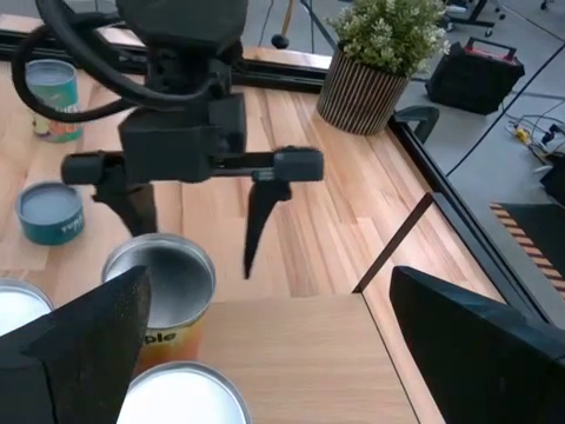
- the green-labelled can @ (48, 204) left or right of hand: left
- the green-labelled can @ (48, 204) distance from lens: 40cm
